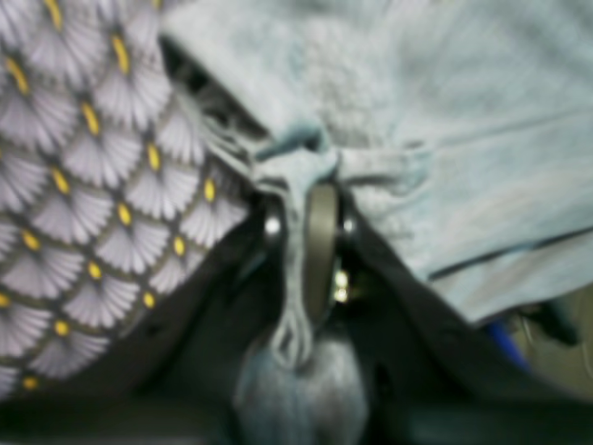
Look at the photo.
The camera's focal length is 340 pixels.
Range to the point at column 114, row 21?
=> 135 mm.
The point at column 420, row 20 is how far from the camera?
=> 145 mm.
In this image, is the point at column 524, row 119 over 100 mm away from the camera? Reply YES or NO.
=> YES.
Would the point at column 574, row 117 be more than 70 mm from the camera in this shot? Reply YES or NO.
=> YES.
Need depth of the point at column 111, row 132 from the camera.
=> 141 mm.
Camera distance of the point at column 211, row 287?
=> 75 mm.
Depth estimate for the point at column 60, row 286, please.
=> 148 mm.
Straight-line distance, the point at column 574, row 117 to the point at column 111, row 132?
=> 219 mm.
